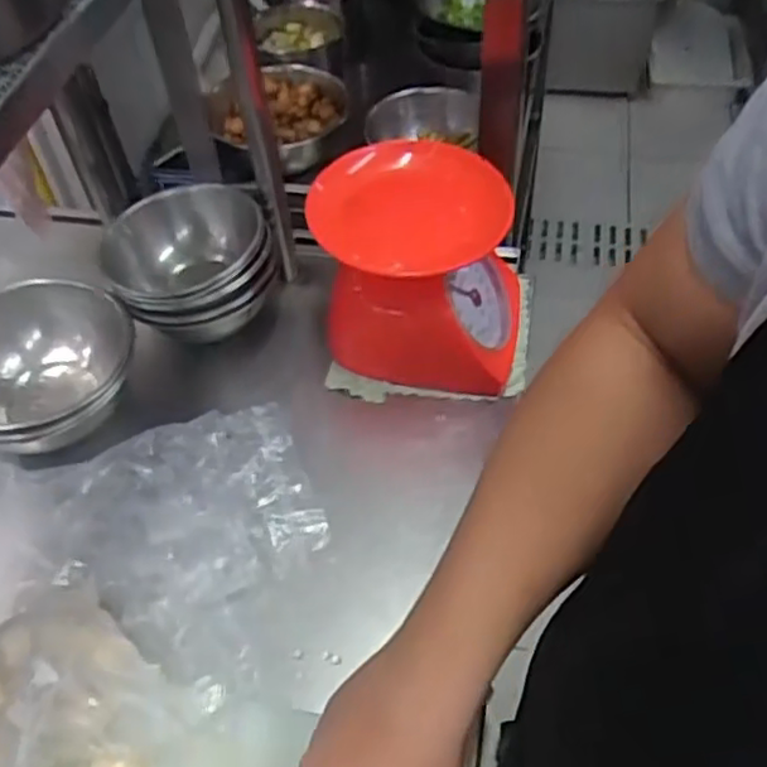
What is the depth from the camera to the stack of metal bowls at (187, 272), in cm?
74.8
